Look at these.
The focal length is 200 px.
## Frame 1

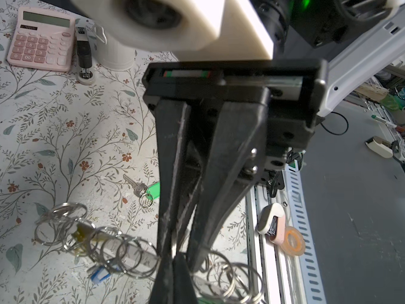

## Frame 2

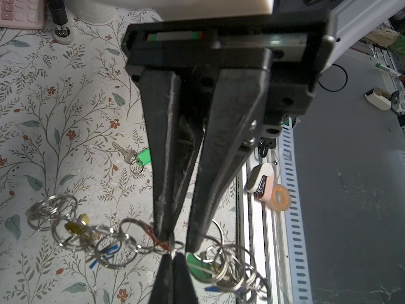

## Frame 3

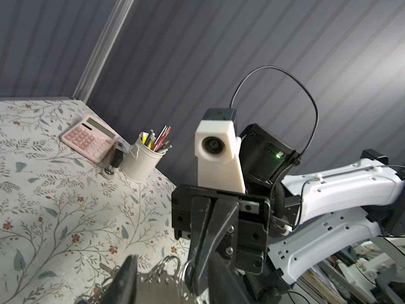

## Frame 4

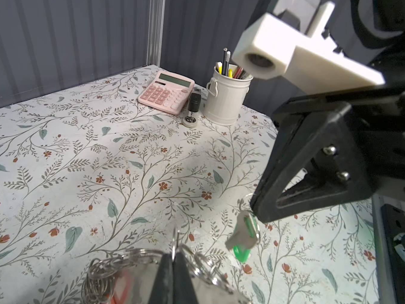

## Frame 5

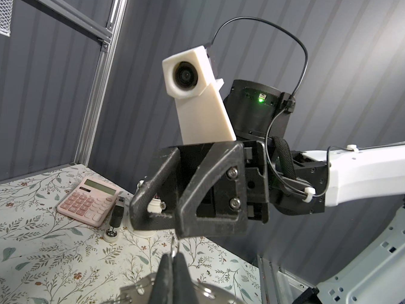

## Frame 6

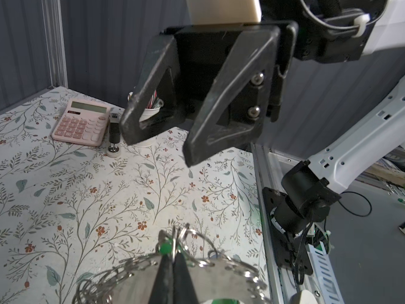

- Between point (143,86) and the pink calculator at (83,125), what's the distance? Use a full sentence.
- From point (143,86) to the pink calculator at (83,125) it is 47.4 centimeters.
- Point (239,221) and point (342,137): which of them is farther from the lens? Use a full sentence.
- Of the two, point (239,221) and point (342,137), the farther is point (239,221).
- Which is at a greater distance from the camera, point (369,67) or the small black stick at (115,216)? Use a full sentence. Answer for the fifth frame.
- Comparing how far point (369,67) and the small black stick at (115,216) are from the camera, the farther is point (369,67).
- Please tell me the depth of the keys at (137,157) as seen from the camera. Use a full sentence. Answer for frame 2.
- Seen from the camera, the keys at (137,157) lie at a depth of 35.0 centimeters.
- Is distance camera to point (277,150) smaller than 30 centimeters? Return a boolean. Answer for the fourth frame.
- true
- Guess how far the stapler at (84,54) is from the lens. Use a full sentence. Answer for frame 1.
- The stapler at (84,54) lies at roughly 37.5 centimeters from the camera.
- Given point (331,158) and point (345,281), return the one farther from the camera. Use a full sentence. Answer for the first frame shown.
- In terms of distance to the camera, between point (331,158) and point (345,281) the larger belongs to point (331,158).
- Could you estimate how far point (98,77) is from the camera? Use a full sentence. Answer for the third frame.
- The distance between the camera and point (98,77) comes out to 74.2 centimeters.
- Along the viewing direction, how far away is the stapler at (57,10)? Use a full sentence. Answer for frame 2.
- The depth of the stapler at (57,10) is 32.4 centimeters.
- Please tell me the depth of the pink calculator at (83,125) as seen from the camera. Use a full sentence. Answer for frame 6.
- The camera depth at the pink calculator at (83,125) is 50.1 centimeters.
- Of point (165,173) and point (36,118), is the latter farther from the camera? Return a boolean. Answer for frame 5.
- true
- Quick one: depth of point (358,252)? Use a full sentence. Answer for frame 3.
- The z-distance from the camera to point (358,252) is 122.0 centimeters.
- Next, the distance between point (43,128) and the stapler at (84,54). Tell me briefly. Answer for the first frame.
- Straight-line distance, point (43,128) to the stapler at (84,54): 16.0 centimeters.
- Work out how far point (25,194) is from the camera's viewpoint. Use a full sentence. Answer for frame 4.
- Point (25,194) sits 26.2 centimeters from the camera.
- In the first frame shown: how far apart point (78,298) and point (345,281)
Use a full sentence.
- The segment joining point (78,298) and point (345,281) has a length of 46.0 centimeters.
